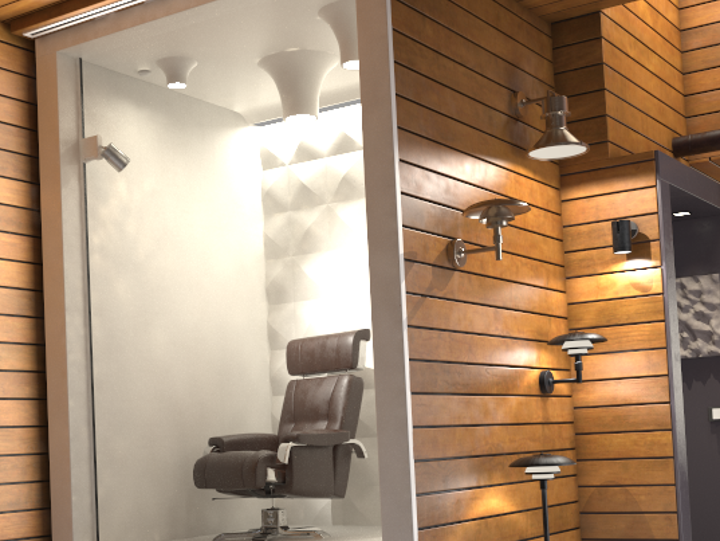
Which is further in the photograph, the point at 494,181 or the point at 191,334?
the point at 191,334

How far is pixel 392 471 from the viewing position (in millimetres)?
4665

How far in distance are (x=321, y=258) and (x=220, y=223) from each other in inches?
24.4

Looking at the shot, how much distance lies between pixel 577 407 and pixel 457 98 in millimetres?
1790

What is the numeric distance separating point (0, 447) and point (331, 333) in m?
1.88

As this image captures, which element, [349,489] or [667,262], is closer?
[667,262]

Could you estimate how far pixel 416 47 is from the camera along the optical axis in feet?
16.6

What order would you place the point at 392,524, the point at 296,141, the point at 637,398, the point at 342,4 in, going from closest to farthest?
the point at 392,524 → the point at 342,4 → the point at 637,398 → the point at 296,141

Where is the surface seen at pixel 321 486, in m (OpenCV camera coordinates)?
(-0.19, 1.08, 5.86)

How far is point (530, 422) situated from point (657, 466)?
733 millimetres

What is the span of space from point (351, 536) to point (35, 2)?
3.00 metres

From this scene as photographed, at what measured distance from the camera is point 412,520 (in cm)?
460

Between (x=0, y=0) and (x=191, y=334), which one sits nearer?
(x=0, y=0)

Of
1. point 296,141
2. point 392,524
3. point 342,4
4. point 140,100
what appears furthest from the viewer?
point 296,141

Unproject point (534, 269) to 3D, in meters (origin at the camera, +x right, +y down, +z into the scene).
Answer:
(0.85, 0.00, 5.88)

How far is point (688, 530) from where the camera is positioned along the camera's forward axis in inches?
230

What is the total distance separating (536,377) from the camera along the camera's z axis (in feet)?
18.9

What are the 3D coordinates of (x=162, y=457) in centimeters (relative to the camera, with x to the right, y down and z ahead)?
(-104, 98, 616)

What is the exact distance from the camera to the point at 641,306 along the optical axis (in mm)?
5989

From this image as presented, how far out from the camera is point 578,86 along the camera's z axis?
20.6 feet

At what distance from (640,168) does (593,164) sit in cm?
25

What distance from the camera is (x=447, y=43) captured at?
532 cm

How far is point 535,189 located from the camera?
19.7 ft
